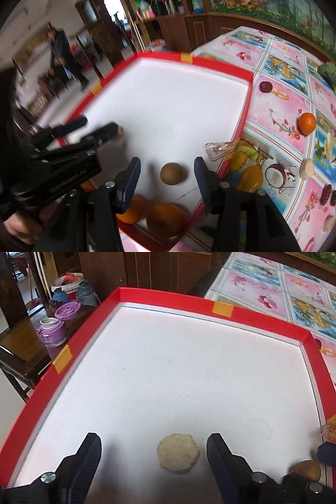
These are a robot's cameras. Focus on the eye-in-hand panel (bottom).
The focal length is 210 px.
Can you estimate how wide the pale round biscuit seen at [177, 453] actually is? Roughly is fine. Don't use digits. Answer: Three centimetres.
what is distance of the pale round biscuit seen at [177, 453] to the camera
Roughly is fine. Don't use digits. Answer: Thirteen centimetres.
